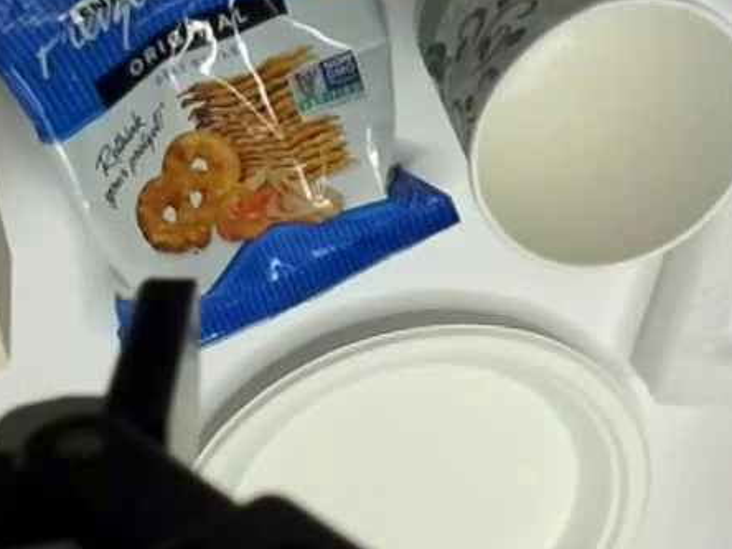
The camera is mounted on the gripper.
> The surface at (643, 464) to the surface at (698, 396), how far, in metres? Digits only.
0.046
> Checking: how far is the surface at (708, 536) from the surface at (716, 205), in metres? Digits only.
0.297
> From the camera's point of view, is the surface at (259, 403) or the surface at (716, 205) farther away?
surface at (259, 403)
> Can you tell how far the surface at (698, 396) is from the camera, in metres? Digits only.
0.532
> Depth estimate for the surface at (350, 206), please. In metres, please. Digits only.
0.435
